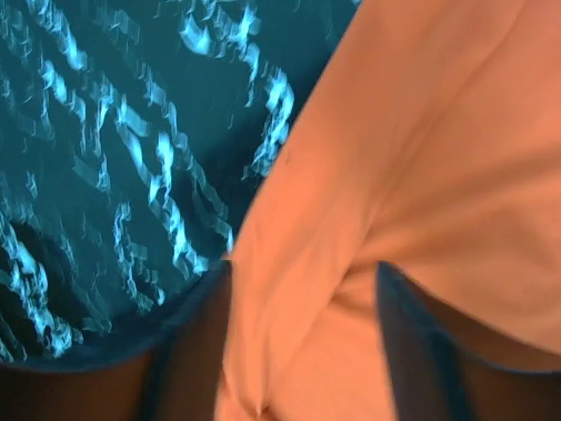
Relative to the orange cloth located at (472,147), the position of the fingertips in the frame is lower.
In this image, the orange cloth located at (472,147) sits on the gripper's right.
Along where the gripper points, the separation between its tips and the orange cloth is 4.5 inches.
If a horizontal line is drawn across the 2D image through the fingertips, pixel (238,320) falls below it.
